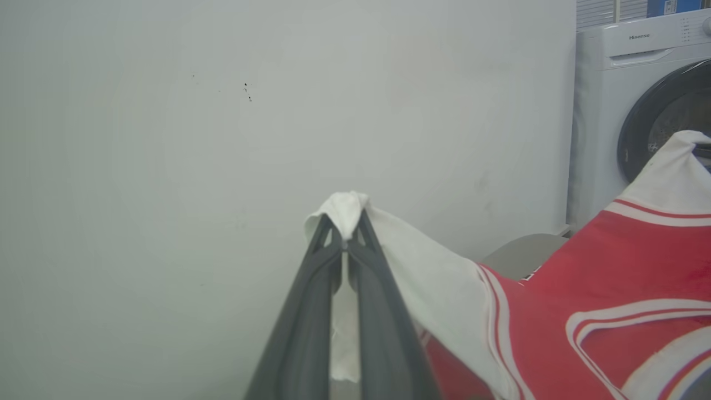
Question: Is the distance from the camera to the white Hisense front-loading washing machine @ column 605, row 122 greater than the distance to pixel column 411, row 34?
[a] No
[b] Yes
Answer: [b]

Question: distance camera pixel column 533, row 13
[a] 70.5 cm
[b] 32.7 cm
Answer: [a]

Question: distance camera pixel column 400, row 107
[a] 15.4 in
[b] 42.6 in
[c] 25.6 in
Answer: [c]

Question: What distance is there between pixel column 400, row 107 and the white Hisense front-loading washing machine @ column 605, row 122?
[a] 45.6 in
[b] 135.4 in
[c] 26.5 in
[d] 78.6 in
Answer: [c]

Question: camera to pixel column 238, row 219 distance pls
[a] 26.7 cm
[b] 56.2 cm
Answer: [b]

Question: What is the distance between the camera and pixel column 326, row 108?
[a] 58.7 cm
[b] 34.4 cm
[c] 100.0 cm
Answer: [a]

